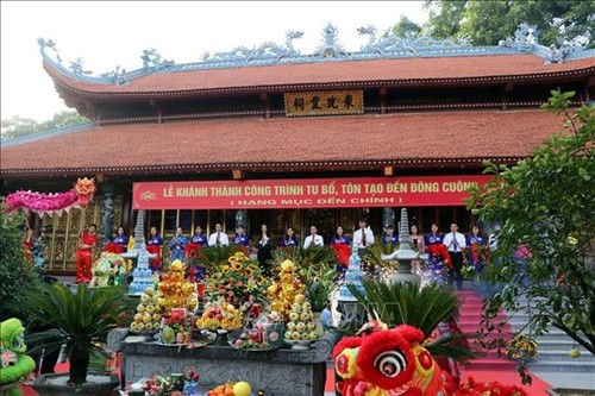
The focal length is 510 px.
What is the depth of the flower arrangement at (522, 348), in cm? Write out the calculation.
Endpoints: (507, 348), (537, 348)
Physical size ≈ 30.1 cm
Apparent size = 537 - 507 = 30 px
Distance = focal length × physical size / apparent size = 510 × 30.1 / 30 = 511.7 cm
